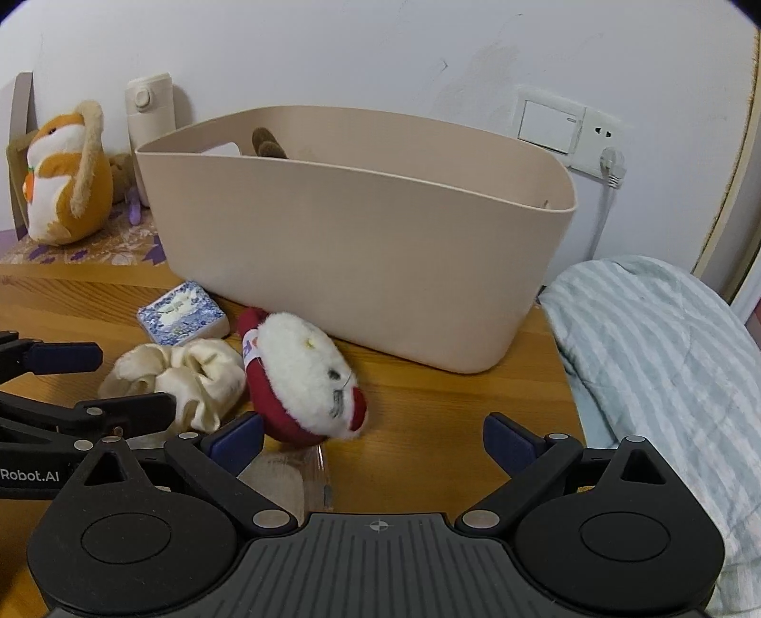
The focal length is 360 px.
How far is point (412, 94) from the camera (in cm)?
33.6
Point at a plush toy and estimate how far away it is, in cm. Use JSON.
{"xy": [307, 395], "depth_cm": 14.6}
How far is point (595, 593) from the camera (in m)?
0.035
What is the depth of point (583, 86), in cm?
29.1
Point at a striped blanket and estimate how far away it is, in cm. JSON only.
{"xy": [659, 359], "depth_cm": 22.7}
